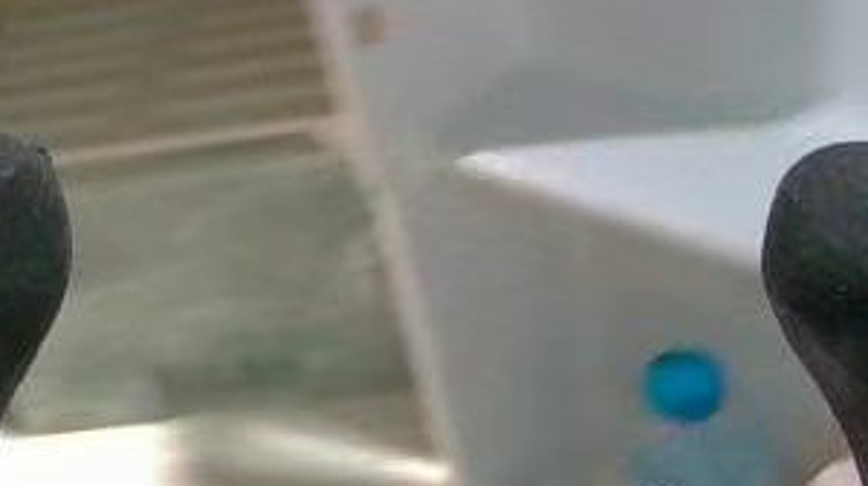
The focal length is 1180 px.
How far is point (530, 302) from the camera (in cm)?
51.1
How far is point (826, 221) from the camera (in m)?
0.092
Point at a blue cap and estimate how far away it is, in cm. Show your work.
Position in the image: (681, 380)
Opposite edges: (643, 386), (724, 386)
Apparent size = 724 − 643 = 81 px
Actual size ≈ 3.2 cm
Distance = focal length × actual size / apparent size = 1180 × 3.2 / 81 = 46.6 cm
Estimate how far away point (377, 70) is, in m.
0.432
